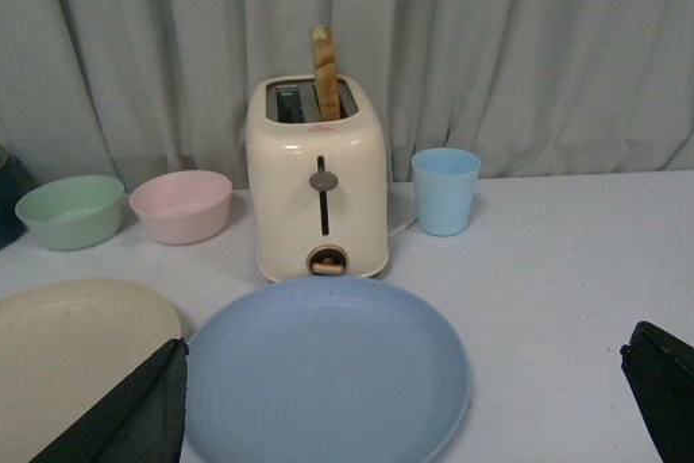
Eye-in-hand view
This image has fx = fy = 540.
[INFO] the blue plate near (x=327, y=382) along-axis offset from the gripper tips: 0.232m
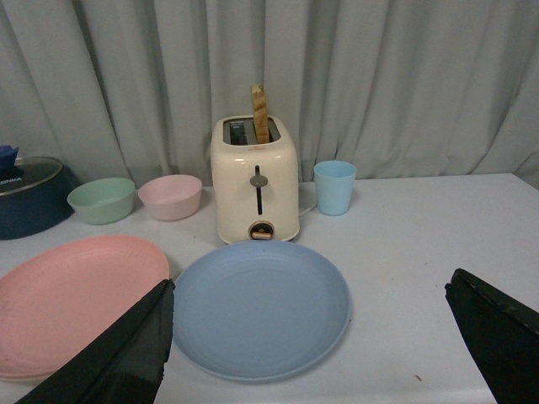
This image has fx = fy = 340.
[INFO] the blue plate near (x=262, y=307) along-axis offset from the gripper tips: 0.232m
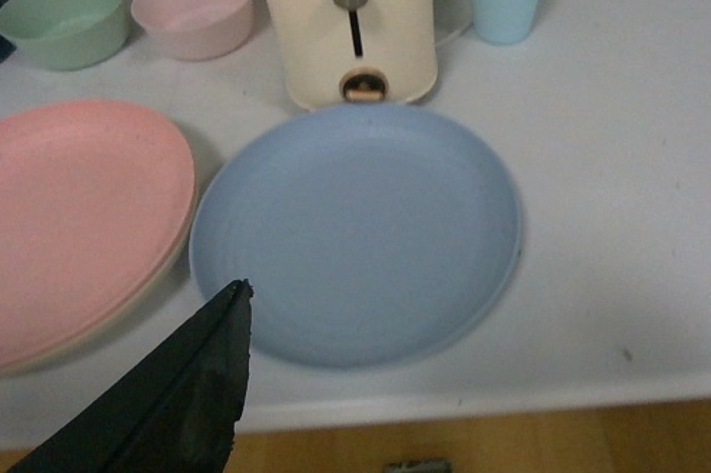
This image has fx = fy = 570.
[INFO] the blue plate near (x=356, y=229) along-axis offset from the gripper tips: 0.255m
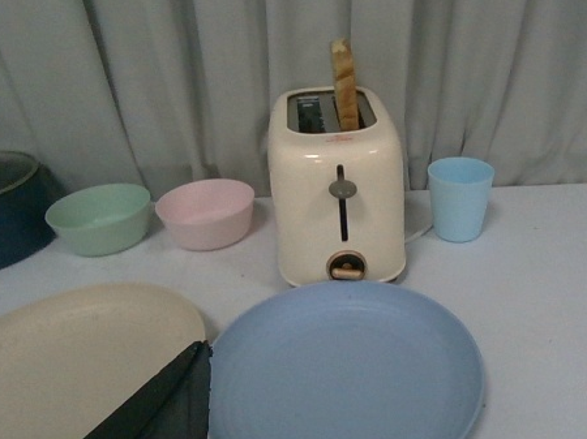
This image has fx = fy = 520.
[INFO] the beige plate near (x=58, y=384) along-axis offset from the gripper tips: 0.235m
